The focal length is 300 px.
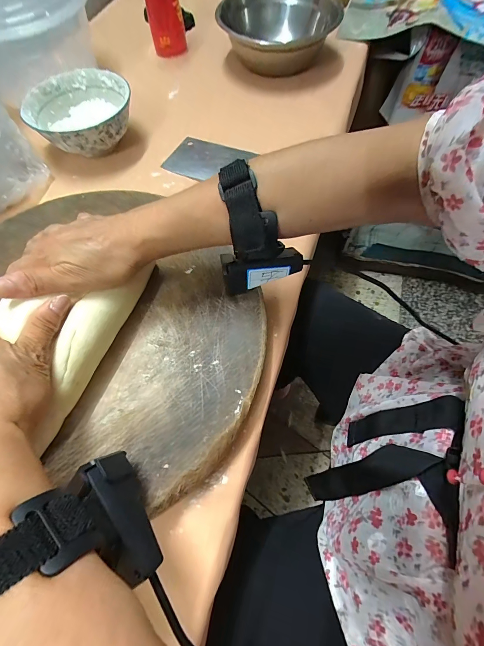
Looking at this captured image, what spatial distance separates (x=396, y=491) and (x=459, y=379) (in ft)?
0.47

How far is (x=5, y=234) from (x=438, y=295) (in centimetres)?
129.8

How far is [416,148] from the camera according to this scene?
19.4cm

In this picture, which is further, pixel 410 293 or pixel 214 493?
pixel 410 293

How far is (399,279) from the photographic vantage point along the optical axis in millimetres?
1193

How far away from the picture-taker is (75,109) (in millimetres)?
468

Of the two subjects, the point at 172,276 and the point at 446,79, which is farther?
the point at 446,79

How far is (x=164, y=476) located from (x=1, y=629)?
4.96 inches

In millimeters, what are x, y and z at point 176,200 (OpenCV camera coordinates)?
(-49, -93, 229)

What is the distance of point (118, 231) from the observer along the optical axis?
9.25 inches

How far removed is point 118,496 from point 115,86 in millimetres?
545

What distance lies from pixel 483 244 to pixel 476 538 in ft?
0.56

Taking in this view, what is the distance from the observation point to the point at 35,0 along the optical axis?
49.0 cm

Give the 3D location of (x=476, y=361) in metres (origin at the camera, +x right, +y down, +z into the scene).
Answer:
(0.184, 0.030, 0.236)

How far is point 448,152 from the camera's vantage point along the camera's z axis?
0.16m

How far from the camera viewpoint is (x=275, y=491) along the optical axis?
2.907 ft

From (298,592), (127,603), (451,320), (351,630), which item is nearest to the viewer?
(127,603)

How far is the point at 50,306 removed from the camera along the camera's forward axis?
8.90 inches

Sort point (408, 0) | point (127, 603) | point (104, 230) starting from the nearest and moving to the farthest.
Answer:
point (127, 603), point (104, 230), point (408, 0)

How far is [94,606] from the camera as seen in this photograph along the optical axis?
120 millimetres

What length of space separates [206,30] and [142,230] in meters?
0.81

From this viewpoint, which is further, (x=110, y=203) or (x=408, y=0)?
(x=408, y=0)

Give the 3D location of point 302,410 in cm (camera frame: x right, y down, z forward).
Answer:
(19.6, 28.5, 98.5)
